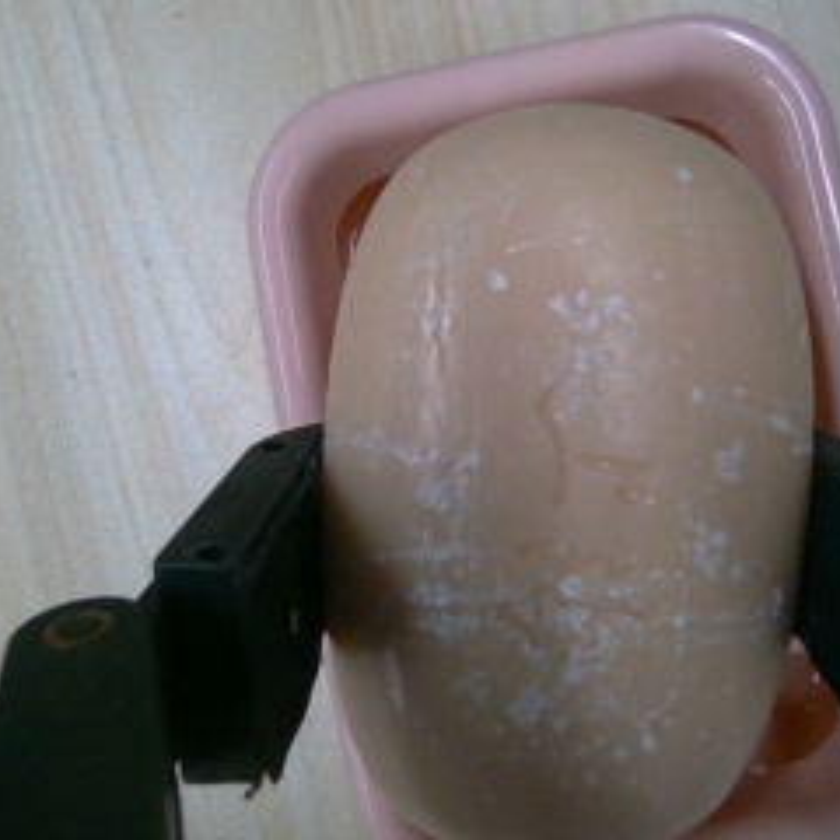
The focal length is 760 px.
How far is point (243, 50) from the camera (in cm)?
14.1
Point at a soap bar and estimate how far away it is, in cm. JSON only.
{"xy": [568, 414], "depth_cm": 7.2}
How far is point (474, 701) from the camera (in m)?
0.077
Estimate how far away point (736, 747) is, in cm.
8.1
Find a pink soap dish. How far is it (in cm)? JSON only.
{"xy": [698, 68], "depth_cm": 10.2}
